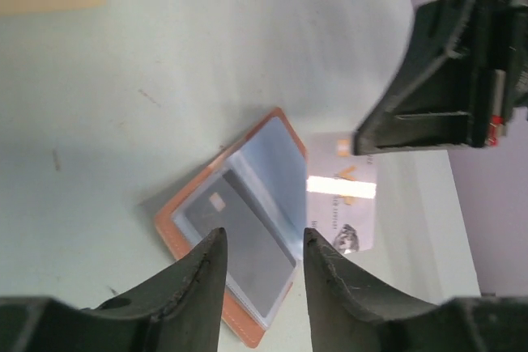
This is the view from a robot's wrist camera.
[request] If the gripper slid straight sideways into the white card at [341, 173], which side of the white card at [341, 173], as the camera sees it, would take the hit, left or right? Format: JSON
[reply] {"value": "left"}
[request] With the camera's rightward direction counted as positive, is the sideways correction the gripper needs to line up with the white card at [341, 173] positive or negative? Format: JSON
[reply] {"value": "positive"}
